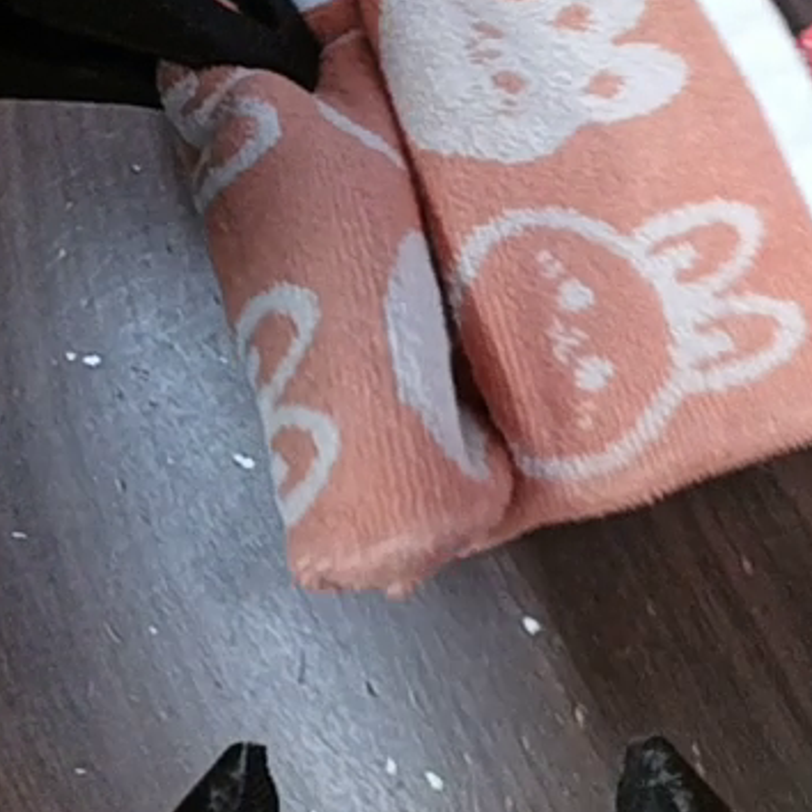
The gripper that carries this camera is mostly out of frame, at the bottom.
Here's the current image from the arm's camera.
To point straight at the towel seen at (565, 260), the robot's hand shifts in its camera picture up.
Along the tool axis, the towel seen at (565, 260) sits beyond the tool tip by 7.2 centimeters.
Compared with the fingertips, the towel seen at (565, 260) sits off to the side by 2.1 centimeters right.
